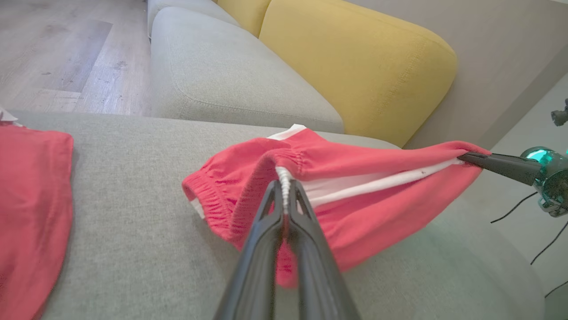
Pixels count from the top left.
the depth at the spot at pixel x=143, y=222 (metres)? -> 0.179 m
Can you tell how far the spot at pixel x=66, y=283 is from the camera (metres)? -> 0.130 m
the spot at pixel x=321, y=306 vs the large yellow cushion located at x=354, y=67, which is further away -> the large yellow cushion located at x=354, y=67
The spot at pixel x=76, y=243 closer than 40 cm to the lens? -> yes
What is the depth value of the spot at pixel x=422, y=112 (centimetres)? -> 78.4 cm
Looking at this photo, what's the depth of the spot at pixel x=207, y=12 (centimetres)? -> 140.2 cm
